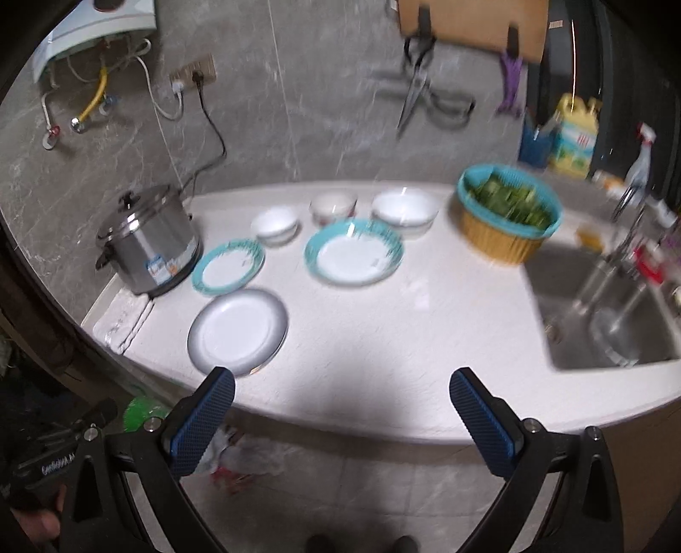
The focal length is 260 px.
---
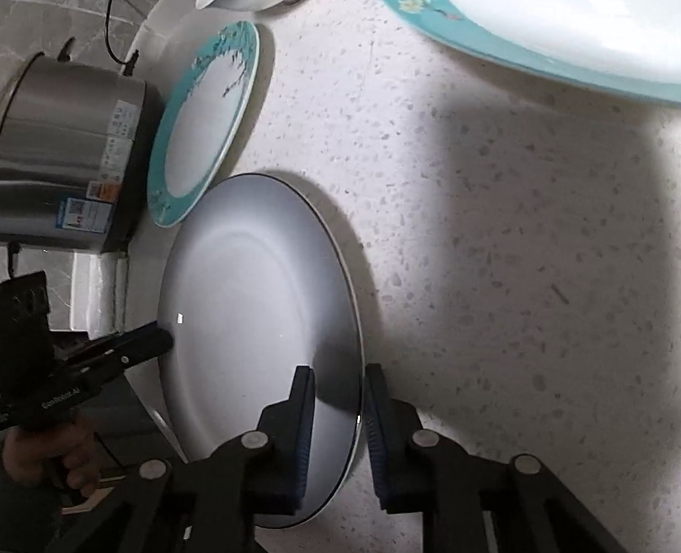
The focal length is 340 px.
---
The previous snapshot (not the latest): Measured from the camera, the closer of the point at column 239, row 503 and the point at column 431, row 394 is the point at column 431, row 394.
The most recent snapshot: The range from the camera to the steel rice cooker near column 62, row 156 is 23.5 centimetres.
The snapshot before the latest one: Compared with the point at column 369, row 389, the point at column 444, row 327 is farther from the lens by 7.1 centimetres.
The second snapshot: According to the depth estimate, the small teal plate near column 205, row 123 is 24.1 centimetres from the camera.
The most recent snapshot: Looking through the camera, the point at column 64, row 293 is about 45.2 centimetres away.
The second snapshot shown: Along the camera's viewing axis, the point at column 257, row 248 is 15.9 centimetres out.
